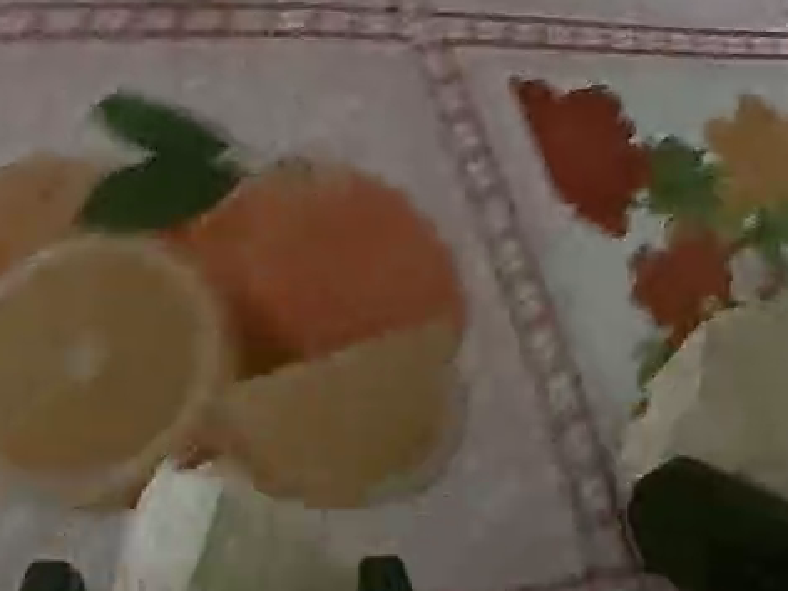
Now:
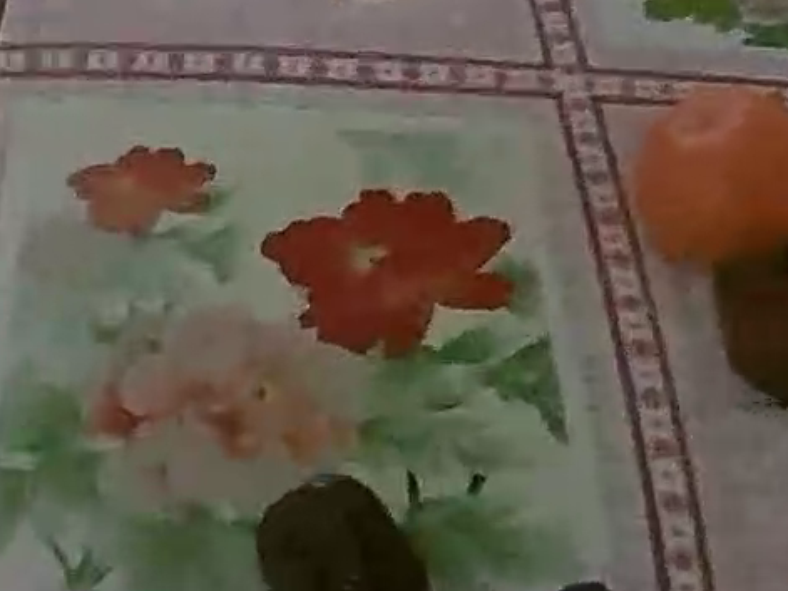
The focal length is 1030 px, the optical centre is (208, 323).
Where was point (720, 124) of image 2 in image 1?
out of view
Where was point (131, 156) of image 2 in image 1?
out of view
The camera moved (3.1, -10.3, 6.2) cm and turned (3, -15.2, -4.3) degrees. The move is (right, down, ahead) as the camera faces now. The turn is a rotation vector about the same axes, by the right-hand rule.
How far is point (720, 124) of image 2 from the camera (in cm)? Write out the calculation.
Same point in image 1: out of view, so can't triangulate
Depth ≈ 15.8 cm
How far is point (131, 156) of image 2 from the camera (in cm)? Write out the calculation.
Same point in image 1: out of view, so can't triangulate
Depth ≈ 18.5 cm
